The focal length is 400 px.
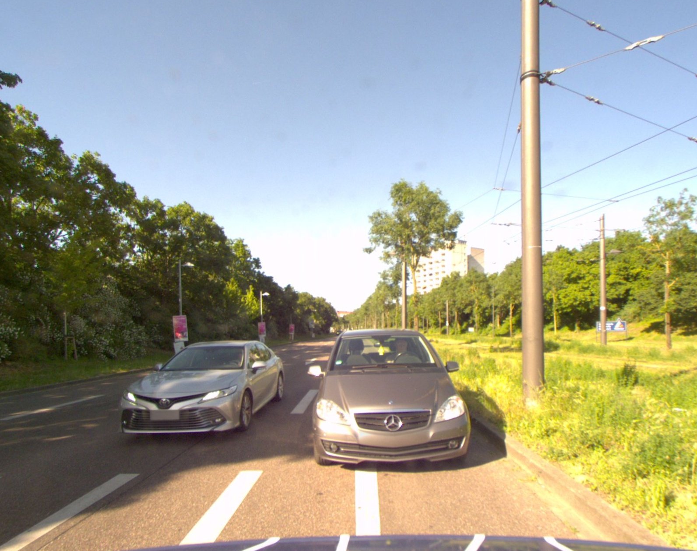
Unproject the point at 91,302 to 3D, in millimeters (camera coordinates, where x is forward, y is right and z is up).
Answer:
(18984, -12330, -1364)

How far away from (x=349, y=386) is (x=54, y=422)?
7.05 metres

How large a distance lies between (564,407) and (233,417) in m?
4.85

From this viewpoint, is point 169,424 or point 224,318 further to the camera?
point 224,318

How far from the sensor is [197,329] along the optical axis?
111ft

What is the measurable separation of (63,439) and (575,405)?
8455mm

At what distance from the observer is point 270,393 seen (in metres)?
8.12

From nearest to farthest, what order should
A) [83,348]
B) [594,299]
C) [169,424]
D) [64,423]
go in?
[169,424], [64,423], [83,348], [594,299]

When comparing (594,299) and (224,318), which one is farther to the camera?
(594,299)

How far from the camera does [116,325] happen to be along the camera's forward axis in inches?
957

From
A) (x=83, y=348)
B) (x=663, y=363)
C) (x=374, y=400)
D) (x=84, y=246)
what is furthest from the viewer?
(x=84, y=246)

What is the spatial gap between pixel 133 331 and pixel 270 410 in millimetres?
19978

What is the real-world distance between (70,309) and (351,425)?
19473 mm

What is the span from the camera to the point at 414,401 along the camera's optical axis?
424 centimetres

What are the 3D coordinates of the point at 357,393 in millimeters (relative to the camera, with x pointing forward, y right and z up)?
(4385, 89, -1349)

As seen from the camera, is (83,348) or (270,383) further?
(83,348)

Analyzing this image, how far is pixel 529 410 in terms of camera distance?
19.6 ft

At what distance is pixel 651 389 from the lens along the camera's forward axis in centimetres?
871

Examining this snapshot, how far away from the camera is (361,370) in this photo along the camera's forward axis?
5886 millimetres

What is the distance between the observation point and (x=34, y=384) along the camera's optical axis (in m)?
13.1

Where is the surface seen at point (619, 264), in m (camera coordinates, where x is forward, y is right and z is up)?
(47.23, 31.28, 0.99)

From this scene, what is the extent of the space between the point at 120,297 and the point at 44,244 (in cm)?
631

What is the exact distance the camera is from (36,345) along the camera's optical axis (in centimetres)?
1671
